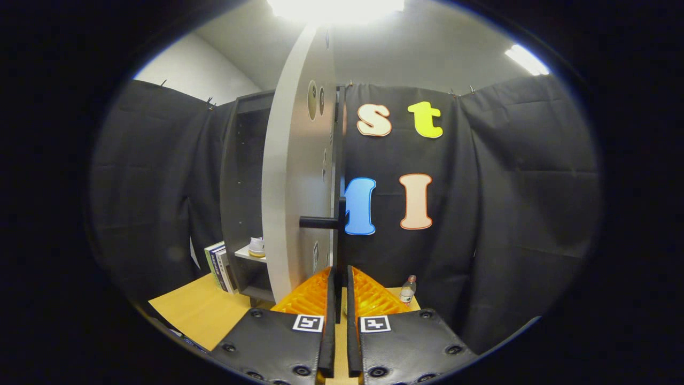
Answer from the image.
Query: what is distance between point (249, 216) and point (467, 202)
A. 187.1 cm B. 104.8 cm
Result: B.
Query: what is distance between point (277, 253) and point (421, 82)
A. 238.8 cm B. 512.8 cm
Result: A.
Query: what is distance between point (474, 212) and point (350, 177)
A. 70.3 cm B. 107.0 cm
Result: A.
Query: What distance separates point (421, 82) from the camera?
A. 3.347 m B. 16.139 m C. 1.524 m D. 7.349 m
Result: C.
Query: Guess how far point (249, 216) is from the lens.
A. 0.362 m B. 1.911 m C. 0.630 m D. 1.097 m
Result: C.
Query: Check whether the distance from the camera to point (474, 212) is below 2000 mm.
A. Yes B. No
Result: A.
